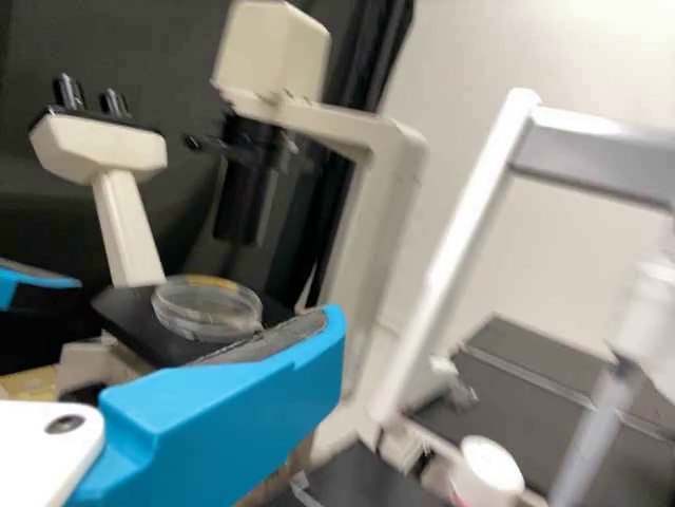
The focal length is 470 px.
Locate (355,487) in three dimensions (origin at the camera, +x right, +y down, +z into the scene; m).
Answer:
(0.011, 0.142, 0.289)

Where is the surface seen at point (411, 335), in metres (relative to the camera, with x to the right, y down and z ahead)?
(0.058, 0.064, 0.371)

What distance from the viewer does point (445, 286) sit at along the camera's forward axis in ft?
1.20

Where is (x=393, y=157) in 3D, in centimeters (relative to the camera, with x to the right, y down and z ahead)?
(3.8, -6.4, 32.2)

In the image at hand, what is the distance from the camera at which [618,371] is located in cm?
30.1

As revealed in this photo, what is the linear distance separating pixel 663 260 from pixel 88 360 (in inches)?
19.17

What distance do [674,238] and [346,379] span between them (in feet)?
0.77

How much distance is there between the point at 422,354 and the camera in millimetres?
372

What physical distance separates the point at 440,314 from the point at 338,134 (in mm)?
158

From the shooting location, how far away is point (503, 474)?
29.7 centimetres

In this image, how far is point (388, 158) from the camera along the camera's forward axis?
32.5 centimetres

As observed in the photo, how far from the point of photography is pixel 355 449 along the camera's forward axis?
330mm

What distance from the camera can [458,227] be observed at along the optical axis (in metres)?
0.37

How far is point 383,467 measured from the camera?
31.6 cm

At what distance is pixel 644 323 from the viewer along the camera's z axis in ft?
0.93

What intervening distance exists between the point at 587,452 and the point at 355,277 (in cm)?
18.6
